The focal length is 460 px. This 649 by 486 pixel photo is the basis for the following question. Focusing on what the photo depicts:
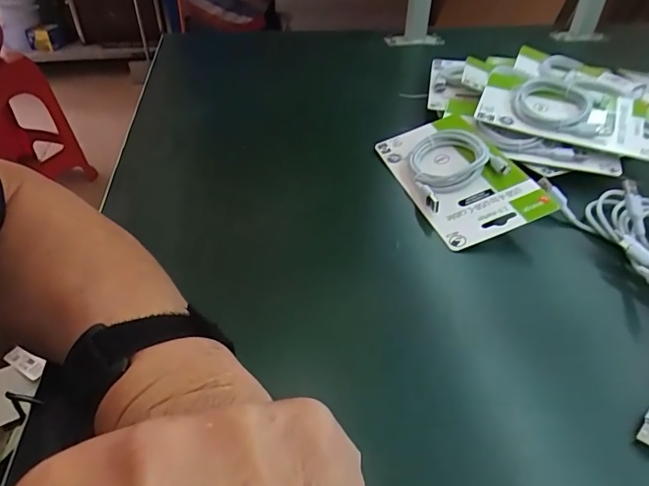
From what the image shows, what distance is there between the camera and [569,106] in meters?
0.438

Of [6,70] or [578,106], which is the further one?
[6,70]

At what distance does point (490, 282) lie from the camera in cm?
36.0

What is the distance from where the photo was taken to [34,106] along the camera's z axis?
1.576 metres

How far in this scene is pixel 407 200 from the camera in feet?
1.433

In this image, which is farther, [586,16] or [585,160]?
[586,16]

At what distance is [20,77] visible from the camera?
1.532m

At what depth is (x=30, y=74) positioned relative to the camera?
5.026ft

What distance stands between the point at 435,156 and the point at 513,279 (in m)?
0.148

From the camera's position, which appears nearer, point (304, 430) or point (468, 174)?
point (304, 430)

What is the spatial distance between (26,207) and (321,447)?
26.0 centimetres

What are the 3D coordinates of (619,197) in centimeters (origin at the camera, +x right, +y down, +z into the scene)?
(24.9, -3.8, 38.9)

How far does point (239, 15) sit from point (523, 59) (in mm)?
2093

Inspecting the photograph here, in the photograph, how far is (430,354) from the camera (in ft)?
1.142

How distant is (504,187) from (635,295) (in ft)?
0.419

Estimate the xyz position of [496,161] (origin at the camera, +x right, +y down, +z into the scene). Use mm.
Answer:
(152, -73, 409)

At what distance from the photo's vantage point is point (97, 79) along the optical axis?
247.8cm

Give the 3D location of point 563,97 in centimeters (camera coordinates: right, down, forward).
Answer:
(23.2, -14.1, 44.7)

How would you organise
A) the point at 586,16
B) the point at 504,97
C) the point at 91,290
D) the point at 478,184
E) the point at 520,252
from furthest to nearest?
the point at 586,16, the point at 504,97, the point at 478,184, the point at 520,252, the point at 91,290

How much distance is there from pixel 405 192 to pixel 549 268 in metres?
0.145

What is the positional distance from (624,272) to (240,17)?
2350 mm

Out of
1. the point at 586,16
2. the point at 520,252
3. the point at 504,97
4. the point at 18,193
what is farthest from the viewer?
the point at 586,16

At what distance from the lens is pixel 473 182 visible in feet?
1.334
